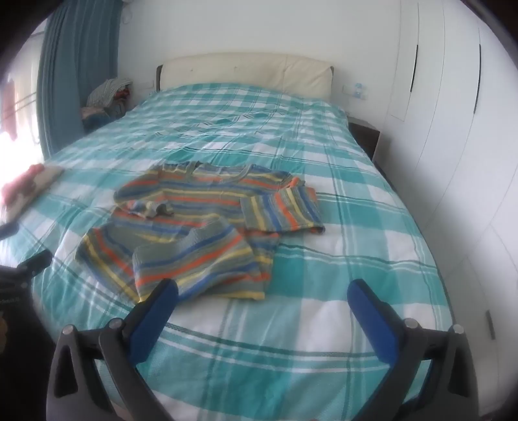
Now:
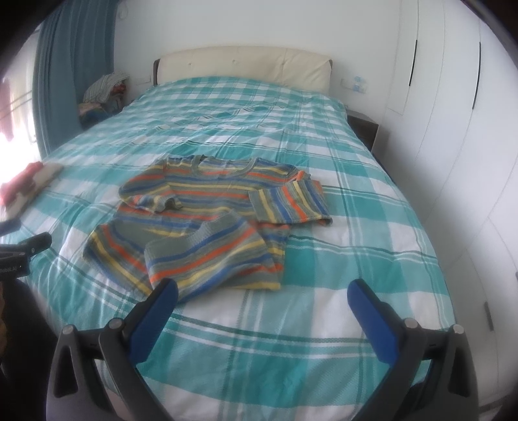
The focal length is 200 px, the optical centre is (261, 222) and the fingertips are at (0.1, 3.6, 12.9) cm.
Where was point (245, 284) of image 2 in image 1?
[229, 293]
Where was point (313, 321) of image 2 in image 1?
[298, 333]
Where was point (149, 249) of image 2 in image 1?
[137, 254]
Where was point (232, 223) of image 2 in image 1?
[221, 230]
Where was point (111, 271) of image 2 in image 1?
[101, 274]
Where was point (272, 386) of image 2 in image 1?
[251, 398]
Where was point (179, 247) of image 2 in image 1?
[167, 253]
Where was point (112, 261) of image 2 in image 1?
[102, 264]
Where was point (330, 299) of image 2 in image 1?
[318, 310]
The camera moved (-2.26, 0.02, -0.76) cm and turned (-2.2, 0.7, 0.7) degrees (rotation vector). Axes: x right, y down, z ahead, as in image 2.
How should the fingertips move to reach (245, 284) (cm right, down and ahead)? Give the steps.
Match in image 1: (229, 293)
Lens distortion: too large to triangulate
Estimated depth ~ 25.5 cm
Right of the camera ~ -2.1 cm
Down from the camera ~ 8.2 cm
Offset = (right, down, depth) - fingertips = (-2.1, 8.2, 25.5) - (0.1, 3.6, 12.9) = (-2.2, 4.6, 12.6) cm
Between the fingers? no
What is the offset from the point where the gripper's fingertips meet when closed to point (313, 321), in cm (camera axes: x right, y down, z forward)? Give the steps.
Match in image 1: (298, 333)
Lens distortion: too large to triangulate
Estimated depth ~ 23.1 cm
Right of the camera ~ 6.8 cm
Down from the camera ~ 12.9 cm
Offset = (right, down, depth) - fingertips = (6.8, 12.9, 23.1) - (0.1, 3.6, 12.9) = (6.7, 9.3, 10.2) cm
Between the fingers? no
